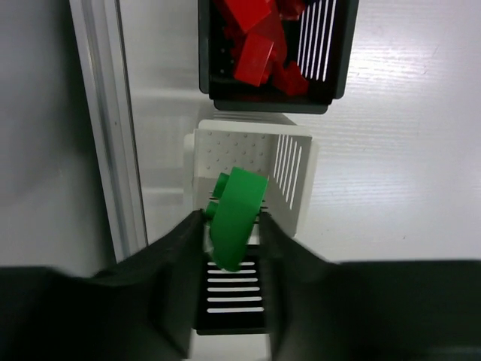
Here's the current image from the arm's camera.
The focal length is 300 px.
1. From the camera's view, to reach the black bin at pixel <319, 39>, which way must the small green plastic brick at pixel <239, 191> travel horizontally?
Right.
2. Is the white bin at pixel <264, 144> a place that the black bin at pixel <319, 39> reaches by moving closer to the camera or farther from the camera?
Farther.
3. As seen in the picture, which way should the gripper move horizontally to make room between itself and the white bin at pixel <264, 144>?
Left.
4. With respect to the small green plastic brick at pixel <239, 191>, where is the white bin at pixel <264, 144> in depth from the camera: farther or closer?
Farther.
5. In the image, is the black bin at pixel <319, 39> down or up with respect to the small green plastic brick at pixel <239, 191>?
Up.
